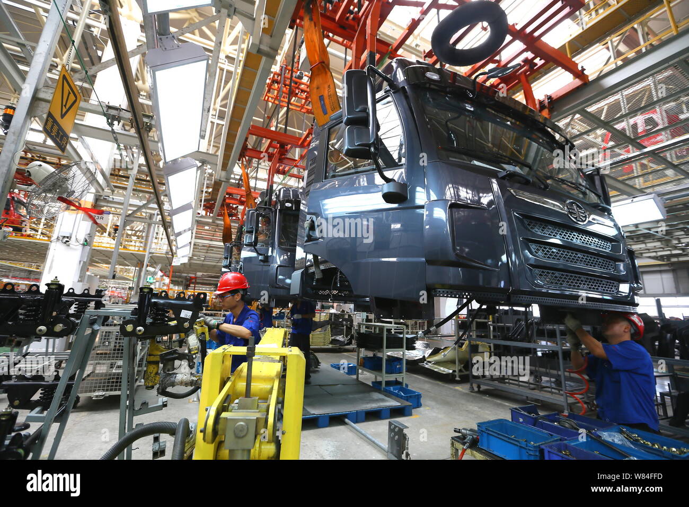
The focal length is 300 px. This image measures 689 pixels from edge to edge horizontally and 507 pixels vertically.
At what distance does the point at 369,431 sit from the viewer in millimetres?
3846

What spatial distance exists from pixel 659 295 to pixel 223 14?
2343 centimetres

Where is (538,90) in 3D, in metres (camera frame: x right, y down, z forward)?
(4.52, -3.78, 7.07)

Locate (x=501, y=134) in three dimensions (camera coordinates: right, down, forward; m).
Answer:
(1.51, -1.14, 2.94)

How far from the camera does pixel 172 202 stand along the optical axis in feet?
22.6

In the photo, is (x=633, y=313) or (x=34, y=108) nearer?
(x=34, y=108)

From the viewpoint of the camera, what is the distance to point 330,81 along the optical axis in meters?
4.23

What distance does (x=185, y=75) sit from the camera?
3164 mm

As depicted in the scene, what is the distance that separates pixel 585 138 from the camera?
637 cm

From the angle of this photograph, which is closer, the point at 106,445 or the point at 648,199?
the point at 106,445

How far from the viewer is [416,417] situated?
4457 millimetres

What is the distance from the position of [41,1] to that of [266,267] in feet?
25.9

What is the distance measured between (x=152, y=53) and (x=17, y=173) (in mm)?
3981

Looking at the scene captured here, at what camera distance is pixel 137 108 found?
11.1ft

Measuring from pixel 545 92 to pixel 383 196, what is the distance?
7.73 metres

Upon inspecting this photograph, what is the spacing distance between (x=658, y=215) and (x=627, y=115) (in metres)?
2.51

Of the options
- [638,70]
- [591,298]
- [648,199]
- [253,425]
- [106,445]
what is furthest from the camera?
[648,199]

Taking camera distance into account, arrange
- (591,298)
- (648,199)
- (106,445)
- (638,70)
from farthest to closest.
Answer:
1. (648,199)
2. (638,70)
3. (106,445)
4. (591,298)

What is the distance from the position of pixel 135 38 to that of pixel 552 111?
1024 cm

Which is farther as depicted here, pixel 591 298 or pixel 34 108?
pixel 591 298

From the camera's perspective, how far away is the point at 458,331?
7.80 m

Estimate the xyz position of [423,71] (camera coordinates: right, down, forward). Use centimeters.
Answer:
(72, -165, 277)

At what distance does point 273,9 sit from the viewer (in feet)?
10.6
